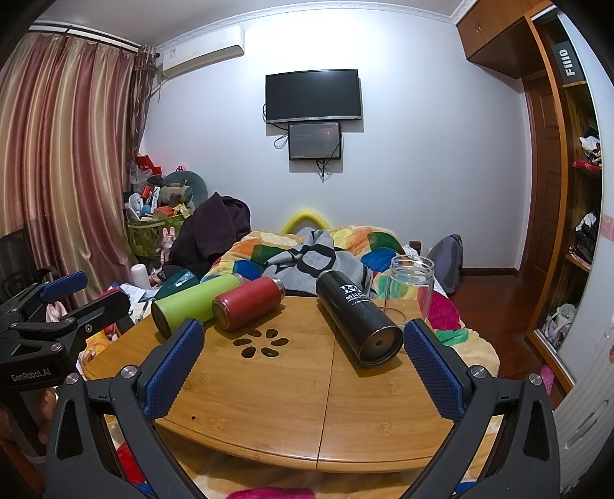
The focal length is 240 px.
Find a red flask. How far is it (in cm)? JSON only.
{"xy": [248, 301], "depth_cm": 35.9}
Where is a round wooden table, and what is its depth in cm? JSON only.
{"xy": [307, 415], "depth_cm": 20.4}
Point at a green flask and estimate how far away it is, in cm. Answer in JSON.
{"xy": [192, 303], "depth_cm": 34.3}
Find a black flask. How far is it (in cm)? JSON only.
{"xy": [357, 319], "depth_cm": 28.7}
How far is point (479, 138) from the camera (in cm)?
144.2
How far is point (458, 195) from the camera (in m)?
1.657
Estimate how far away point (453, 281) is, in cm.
157.9
